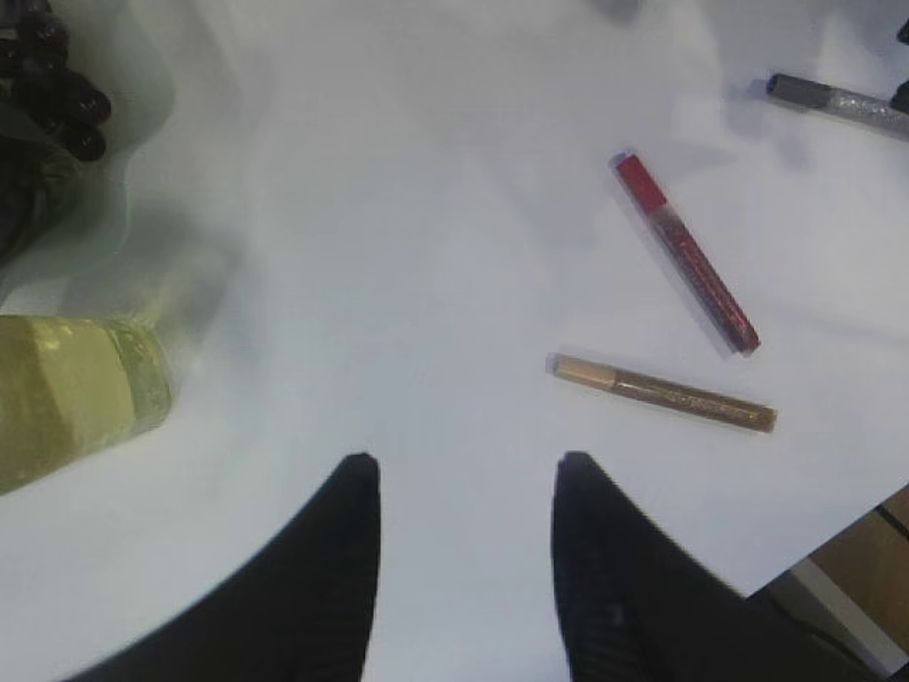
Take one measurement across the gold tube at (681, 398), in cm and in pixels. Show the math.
True size: about 12.6 cm
Edges: (554, 365), (774, 422)
Size in the image = sqrt((774 - 554)^2 + (422 - 365)^2) = 227 px
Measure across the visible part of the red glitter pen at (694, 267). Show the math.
True size: about 12.8 cm
Edges: (623, 160), (752, 352)
Size in the image = sqrt((752 - 623)^2 + (352 - 160)^2) = 231 px
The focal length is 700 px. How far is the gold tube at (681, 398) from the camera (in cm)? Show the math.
Distance = focal length * true size / size in the image = 700 * 12.6 / 227 = 38.9 cm
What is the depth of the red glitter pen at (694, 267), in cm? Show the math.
Distance = focal length * true size / size in the image = 700 * 12.8 / 231 = 38.8 cm
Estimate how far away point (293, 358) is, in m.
0.375
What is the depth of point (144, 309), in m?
0.368
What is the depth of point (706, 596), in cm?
7.7
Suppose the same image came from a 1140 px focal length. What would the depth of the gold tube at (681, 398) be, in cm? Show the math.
Distance = focal length * true size / size in the image = 1140 * 12.6 / 227 = 63.3 cm
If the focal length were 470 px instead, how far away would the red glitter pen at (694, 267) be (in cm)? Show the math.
Distance = focal length * true size / size in the image = 470 * 12.8 / 231 = 26.0 cm
